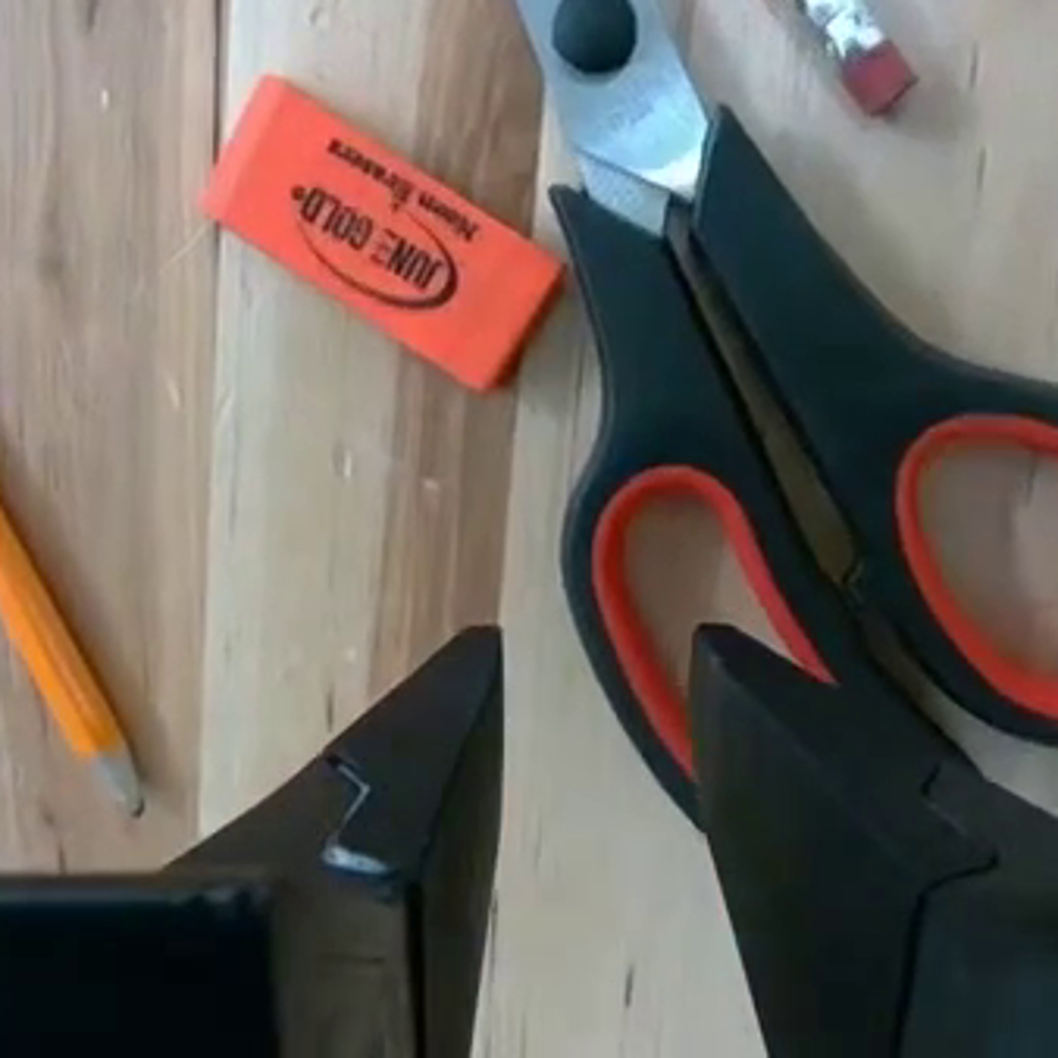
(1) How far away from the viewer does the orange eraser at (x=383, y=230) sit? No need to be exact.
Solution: ~13 centimetres
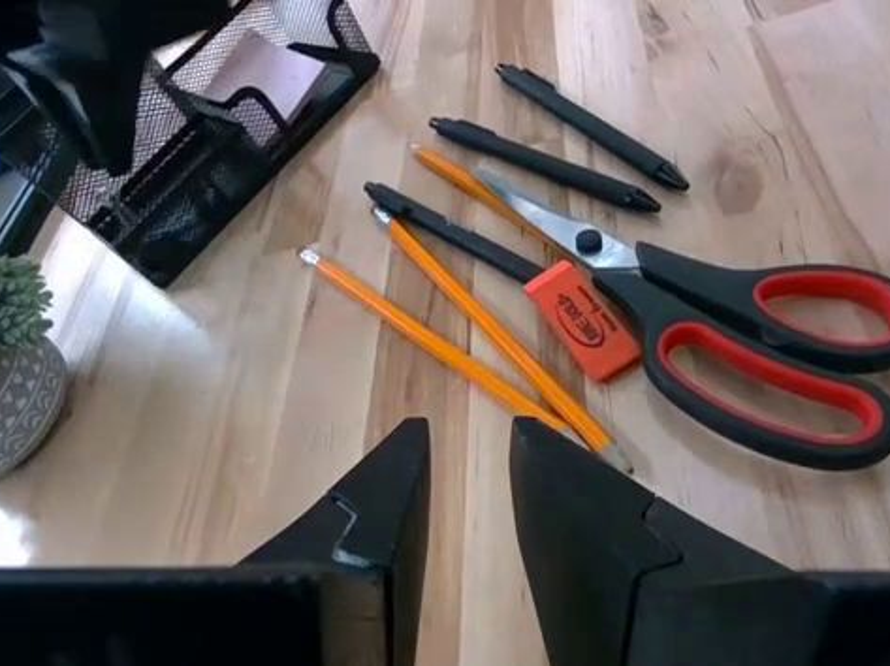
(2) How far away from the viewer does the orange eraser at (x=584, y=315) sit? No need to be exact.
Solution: ~22 centimetres
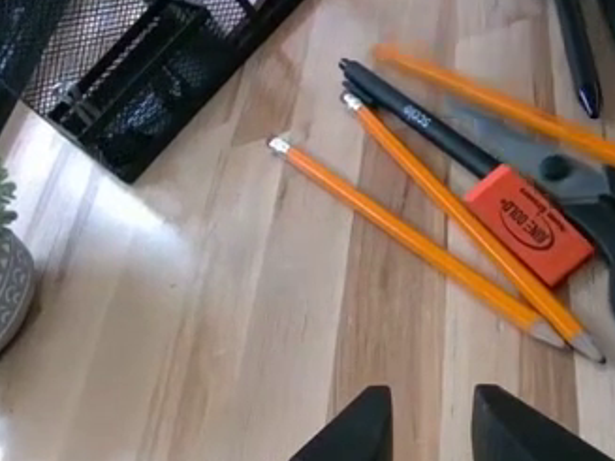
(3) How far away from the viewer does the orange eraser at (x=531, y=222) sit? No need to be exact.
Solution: ~21 centimetres
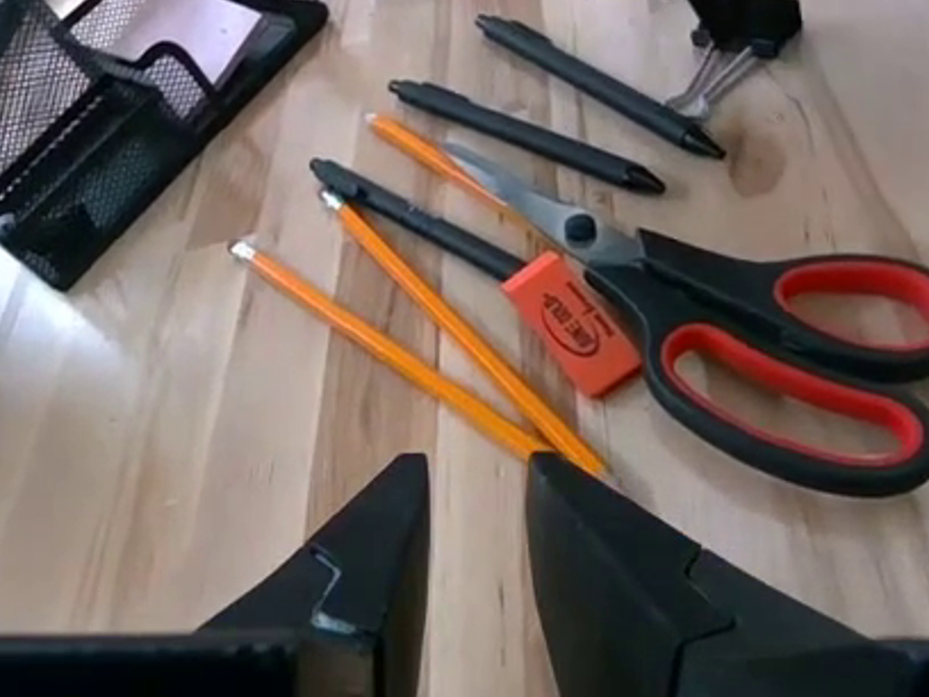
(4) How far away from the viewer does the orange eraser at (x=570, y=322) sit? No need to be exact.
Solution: ~23 centimetres
